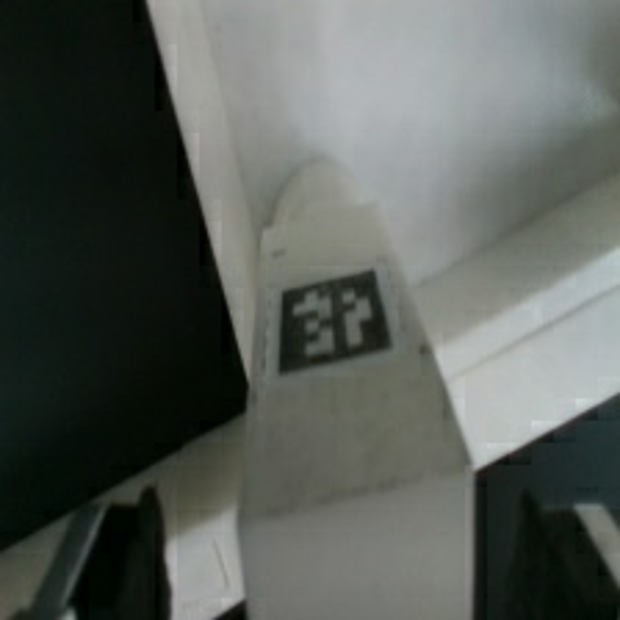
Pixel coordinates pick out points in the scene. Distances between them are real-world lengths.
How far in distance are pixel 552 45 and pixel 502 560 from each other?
4.49 inches

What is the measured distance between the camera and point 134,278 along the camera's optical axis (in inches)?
5.71

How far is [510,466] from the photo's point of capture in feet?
0.557

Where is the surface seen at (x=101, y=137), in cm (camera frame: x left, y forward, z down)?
(6.5, 13.4, -2.9)

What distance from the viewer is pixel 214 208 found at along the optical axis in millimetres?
115

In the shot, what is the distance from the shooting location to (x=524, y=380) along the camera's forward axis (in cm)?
12.9

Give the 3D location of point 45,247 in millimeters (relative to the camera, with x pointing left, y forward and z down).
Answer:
(87, 141, -10)

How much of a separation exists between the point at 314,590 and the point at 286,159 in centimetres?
9.0

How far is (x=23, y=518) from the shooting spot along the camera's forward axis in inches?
6.49

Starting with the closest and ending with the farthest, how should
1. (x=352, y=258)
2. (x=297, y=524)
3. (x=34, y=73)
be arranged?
(x=297, y=524), (x=352, y=258), (x=34, y=73)

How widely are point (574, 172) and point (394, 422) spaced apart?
0.111 m

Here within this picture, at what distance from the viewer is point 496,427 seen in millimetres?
133

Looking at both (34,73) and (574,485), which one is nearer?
(34,73)

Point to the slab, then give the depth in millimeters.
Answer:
(485,167), 141 millimeters

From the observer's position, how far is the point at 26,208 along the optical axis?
0.453ft

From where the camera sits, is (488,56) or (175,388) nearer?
(488,56)

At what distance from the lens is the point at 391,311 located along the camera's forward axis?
0.274ft

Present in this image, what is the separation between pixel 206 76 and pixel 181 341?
0.178ft
